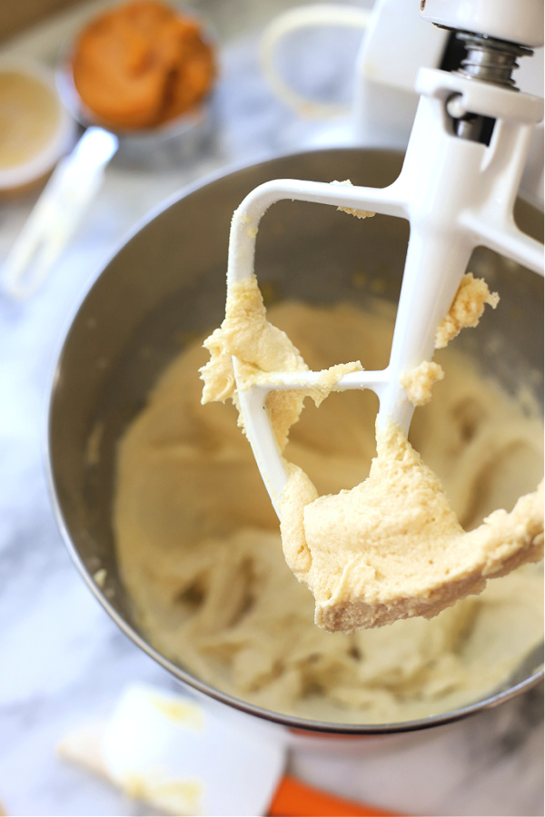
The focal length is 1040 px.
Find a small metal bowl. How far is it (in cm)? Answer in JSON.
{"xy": [146, 139], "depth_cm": 56.0}
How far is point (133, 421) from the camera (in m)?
0.500
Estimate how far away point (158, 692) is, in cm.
50.4
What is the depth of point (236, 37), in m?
0.613
